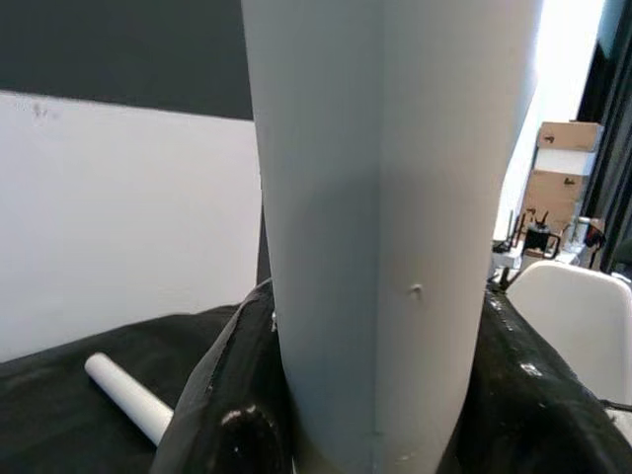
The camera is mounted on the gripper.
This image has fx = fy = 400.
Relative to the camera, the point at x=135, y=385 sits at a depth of 19 inches.
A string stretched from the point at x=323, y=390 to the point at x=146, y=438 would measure 17 inches.
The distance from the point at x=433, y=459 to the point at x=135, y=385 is 20 inches.
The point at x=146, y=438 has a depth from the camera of 16 inches.
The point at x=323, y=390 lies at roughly 2 inches from the camera.
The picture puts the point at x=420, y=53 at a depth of 2 inches.
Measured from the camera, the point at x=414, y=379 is 2 inches away.
